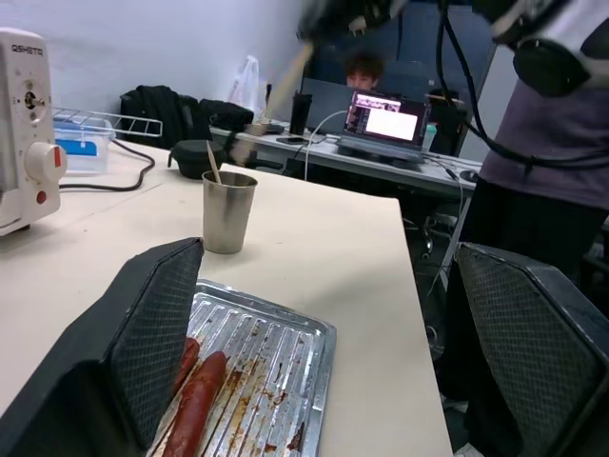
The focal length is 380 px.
(1) Scanning the photo from its right edge to its left, does the centre come after or before the sausage?
Solution: before
(2) If a photographer sorted just the sausage and the cup into near and far layers, would the cup go in the foreground or the background?
Solution: the background
(3) Suppose someone stood far beyond both objects, looking straight back toward the camera. Which would be farther from them, the cup or the sausage?
Solution: the sausage
(4) Was the camera aimed too far left to have the sausage centred?
Solution: no
